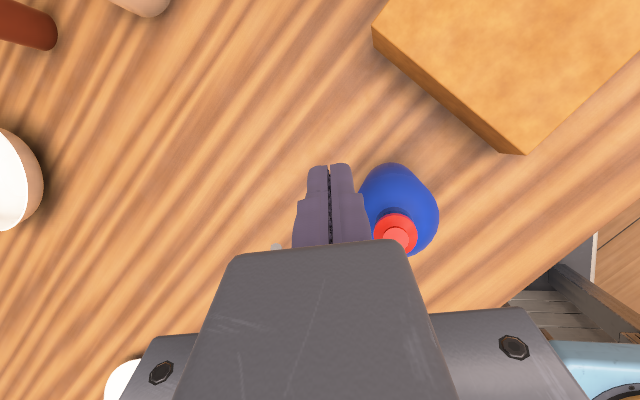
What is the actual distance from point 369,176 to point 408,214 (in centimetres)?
9.9

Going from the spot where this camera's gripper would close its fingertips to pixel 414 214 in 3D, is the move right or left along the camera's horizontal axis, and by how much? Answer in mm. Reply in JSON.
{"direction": "right", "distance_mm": 63}

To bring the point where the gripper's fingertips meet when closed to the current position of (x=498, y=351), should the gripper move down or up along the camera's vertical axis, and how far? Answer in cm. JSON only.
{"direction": "down", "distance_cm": 4.0}

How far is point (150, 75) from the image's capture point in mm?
426

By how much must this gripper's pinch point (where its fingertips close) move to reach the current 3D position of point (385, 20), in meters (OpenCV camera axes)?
(0.058, -0.163, 0.116)

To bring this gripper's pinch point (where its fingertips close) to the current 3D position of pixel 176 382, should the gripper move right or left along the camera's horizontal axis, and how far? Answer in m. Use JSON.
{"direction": "left", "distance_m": 0.034}

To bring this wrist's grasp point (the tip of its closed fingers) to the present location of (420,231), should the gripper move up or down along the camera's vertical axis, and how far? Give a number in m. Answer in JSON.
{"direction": "down", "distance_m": 0.036}

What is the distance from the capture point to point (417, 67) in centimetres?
29.3

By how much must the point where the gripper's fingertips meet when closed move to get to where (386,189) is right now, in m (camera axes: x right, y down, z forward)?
(0.044, 0.005, 0.052)

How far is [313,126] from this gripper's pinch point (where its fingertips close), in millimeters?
237

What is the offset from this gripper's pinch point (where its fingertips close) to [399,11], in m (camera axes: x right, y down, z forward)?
(0.071, -0.169, 0.112)

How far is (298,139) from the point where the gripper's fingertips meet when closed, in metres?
0.242

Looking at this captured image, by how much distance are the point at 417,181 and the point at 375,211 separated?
0.042 m

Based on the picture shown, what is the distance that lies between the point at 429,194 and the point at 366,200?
0.158 feet

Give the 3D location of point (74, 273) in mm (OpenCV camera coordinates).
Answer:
(-451, 135, 534)

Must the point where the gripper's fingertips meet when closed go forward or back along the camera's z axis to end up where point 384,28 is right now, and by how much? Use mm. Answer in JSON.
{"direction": "forward", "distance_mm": 118}

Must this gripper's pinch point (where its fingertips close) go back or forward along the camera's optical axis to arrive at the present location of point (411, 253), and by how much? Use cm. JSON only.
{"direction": "forward", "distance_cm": 6.4}

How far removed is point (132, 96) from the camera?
17.28 inches

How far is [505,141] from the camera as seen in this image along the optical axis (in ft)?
0.949

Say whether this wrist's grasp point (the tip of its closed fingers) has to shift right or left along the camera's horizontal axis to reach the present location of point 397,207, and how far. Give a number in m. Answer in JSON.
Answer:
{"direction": "right", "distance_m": 0.050}
